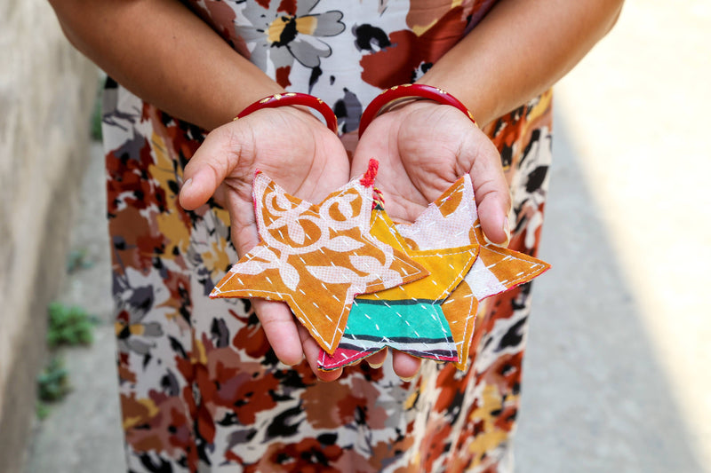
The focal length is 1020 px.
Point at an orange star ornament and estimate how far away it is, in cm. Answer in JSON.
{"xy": [316, 256], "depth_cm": 58.1}
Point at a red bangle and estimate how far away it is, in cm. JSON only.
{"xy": [405, 95], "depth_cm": 58.9}
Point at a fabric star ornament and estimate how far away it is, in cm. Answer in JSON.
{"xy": [465, 295], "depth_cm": 55.8}
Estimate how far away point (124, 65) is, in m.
0.59
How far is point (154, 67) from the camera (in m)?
0.59
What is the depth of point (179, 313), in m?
0.71
